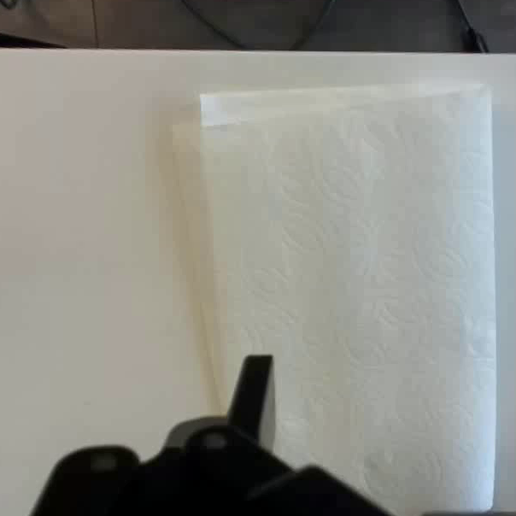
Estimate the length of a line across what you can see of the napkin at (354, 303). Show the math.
Physical size ≈ 17.9 cm
Edge pixels: (201, 308), (494, 299)
Size in pixels = √((494 − 201)² + (308 − 299)²) = 293 px
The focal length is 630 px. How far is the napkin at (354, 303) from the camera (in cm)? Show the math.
Distance from the camera = focal length × physical size ÷ size in pixels = 630 × 17.9 ÷ 293 = 38.5 cm
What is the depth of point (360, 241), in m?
0.368
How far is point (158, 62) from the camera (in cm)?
33.8
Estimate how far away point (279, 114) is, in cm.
34.5
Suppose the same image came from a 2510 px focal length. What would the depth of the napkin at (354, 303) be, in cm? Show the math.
Distance from the camera = focal length × physical size ÷ size in pixels = 2510 × 17.9 ÷ 293 = 153.3 cm
